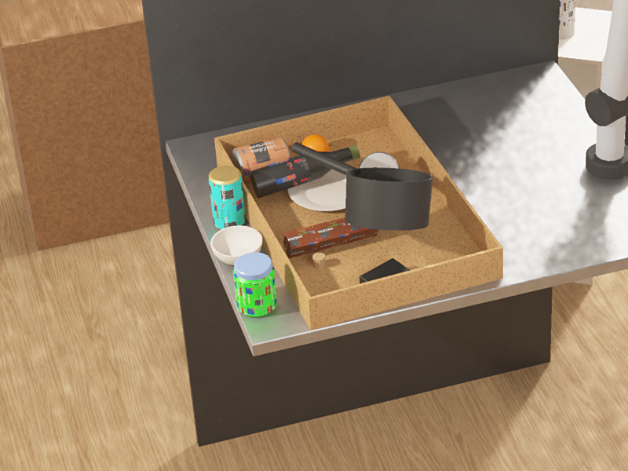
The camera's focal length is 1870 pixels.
Give me the depth of the cylinder @ [319, 261].
Options: 87 centimeters | 180 centimeters | 370 centimeters
Answer: 370 centimeters
Give me the depth of the point at [467, 318].
Options: 1959 centimeters | 468 centimeters | 958 centimeters | 4009 centimeters
Answer: 468 centimeters
Give me the depth of the jar @ [254, 284].
Options: 198 centimeters | 356 centimeters
Answer: 356 centimeters
Give me the depth of the point at [342, 341].
Options: 166 centimeters | 460 centimeters | 276 centimeters
Answer: 460 centimeters
